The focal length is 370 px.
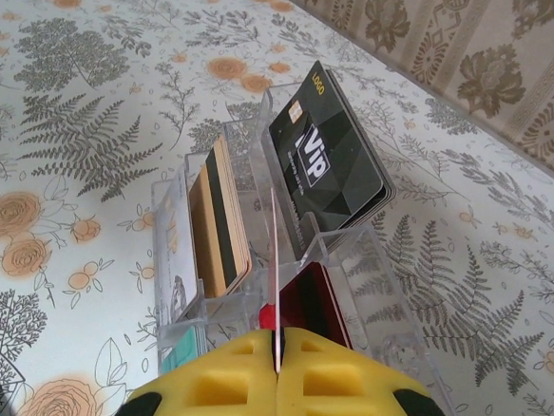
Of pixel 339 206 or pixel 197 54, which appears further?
pixel 197 54

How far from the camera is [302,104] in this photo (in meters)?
0.192

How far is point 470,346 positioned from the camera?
223 mm

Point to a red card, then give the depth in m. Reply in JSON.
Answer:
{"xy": [312, 298], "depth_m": 0.139}

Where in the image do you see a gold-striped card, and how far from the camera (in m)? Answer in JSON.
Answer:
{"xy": [219, 217], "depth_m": 0.192}

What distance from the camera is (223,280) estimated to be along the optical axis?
177 millimetres

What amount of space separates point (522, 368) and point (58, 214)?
0.315 metres

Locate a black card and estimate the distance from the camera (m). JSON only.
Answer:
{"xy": [331, 160], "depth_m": 0.166}

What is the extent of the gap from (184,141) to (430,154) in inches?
8.38

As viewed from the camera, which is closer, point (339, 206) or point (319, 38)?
point (339, 206)

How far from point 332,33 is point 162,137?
0.254 metres

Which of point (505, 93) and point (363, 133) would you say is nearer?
point (363, 133)

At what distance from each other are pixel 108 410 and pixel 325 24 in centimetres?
48.9

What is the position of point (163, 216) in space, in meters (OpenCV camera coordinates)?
(-0.077, 0.005, 0.250)

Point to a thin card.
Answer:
(275, 265)

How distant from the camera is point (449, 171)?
0.313 m

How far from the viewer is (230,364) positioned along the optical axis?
7.2cm

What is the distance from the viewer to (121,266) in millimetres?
238

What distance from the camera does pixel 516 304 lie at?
0.242 m

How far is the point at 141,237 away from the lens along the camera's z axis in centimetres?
25.2

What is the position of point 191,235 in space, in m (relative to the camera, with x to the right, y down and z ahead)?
(-0.043, 0.014, 0.188)
